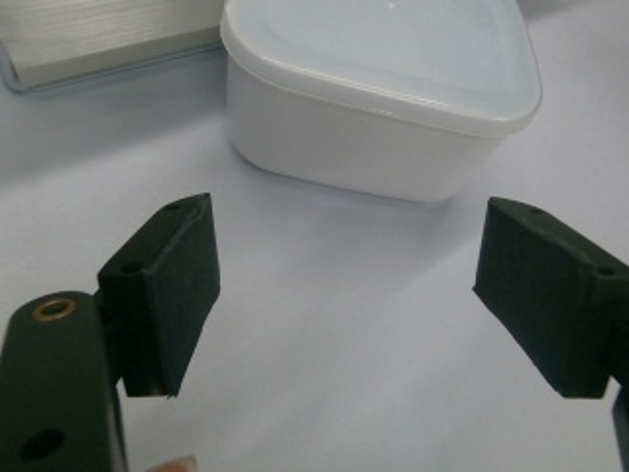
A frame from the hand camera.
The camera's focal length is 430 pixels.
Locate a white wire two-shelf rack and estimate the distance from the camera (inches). No white wire two-shelf rack in this image
depth of the spot at [492, 413]
I need it in inches. 6.1
Where in the image do you see any container, and how far from the camera (in inches)? [380, 93], 5.6 inches
Check: the spot at [83, 398] nearer than 3 inches to camera? Yes
